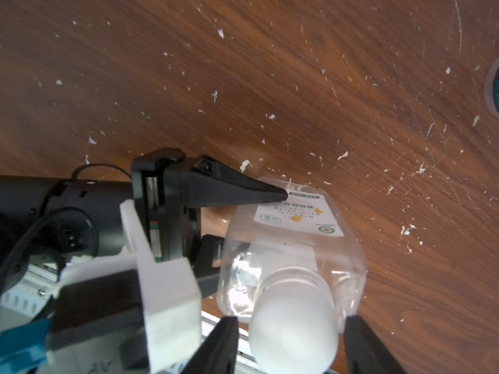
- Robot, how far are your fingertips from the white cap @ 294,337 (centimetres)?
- Around 0.6 cm, I'd say.
